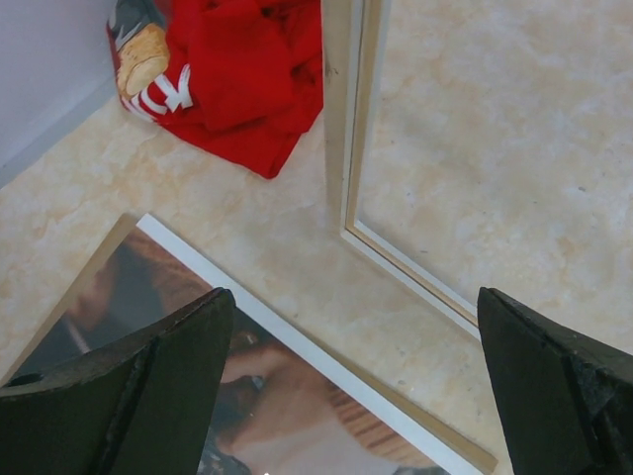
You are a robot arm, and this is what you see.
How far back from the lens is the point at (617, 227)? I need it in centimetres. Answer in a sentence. The point at (617, 227) sits 35.9 cm from the camera.
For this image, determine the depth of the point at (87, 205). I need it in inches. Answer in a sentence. The range from the camera to the point at (87, 205) is 17.5 in.
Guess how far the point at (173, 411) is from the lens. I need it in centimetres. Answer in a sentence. The distance between the lens and the point at (173, 411) is 10.0 cm.
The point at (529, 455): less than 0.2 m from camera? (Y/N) Y.
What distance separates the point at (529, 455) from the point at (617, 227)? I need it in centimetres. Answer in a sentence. The actual distance between the point at (529, 455) and the point at (617, 227) is close to 34.8 cm.
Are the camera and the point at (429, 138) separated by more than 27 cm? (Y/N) Y.
